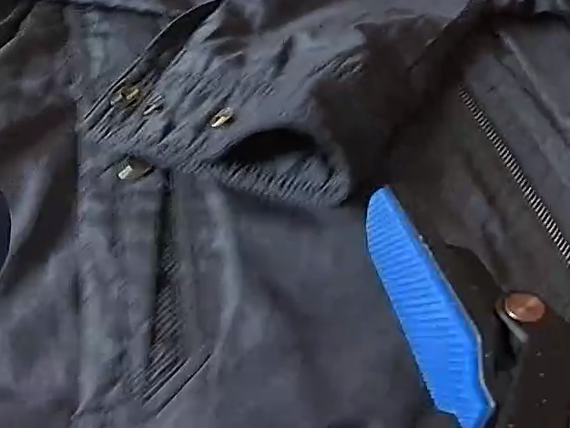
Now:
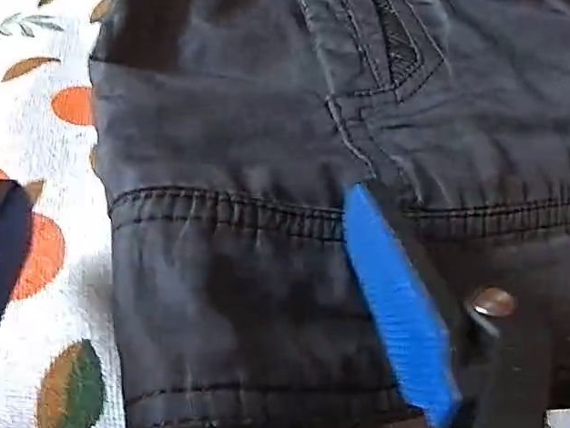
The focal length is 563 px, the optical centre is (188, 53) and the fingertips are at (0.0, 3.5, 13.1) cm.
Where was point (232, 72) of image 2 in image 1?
out of view
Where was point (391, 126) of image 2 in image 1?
out of view
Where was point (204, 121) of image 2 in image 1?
out of view
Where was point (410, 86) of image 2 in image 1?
[162, 395]
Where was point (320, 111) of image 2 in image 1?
out of view
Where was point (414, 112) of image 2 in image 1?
out of view
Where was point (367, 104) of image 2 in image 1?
[110, 422]
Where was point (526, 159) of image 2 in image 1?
out of view
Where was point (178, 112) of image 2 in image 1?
out of view
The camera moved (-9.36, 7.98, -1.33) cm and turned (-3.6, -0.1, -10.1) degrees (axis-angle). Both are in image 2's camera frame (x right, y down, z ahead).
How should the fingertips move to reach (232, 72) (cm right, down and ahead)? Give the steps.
Match in image 1: out of view, so can't triangulate
Estimated depth ≈ 16.7 cm
Right of the camera = (x − centre x) × depth ÷ focal length = (232 − 188) × 16.7 ÷ 563 = 1.3 cm
Down from the camera = (y − centre y) × depth ÷ focal length = (72 − 53) × 16.7 ÷ 563 = 0.6 cm
Offset = (right, down, depth) − fingertips = (1.3, 0.6, 16.7) − (0.0, 3.5, 13.1) = (1.3, -2.9, 3.6) cm
If I closed now, would that point be between the fingertips? no
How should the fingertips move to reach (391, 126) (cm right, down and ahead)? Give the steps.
Match in image 1: out of view, so can't triangulate
Estimated depth ≈ 15.0 cm
Right of the camera ≈ 5.7 cm
Down from the camera ≈ 2.0 cm
Offset = (right, down, depth) − fingertips = (5.7, 2.0, 15.0) − (0.0, 3.5, 13.1) = (5.7, -1.5, 1.9) cm
If I closed now, would that point be between the fingertips? no
